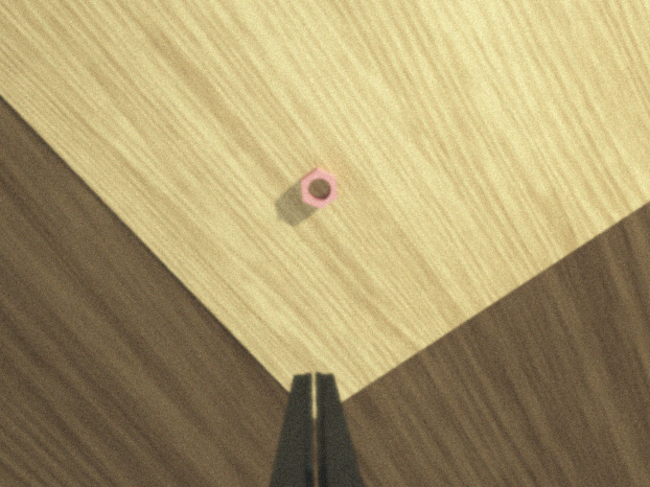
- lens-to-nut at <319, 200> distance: 21 cm
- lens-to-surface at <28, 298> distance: 23 cm
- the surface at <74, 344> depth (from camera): 24 cm
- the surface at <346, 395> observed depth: 26 cm
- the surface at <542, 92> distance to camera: 21 cm
